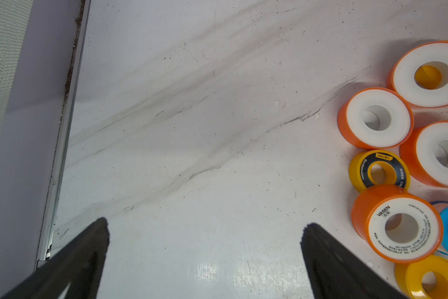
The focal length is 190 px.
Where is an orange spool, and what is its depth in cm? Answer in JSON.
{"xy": [396, 221], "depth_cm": 22.0}
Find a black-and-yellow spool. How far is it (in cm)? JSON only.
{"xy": [384, 159], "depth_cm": 23.1}
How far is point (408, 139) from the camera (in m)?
0.235
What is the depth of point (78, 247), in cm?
7.4
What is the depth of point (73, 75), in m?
0.375
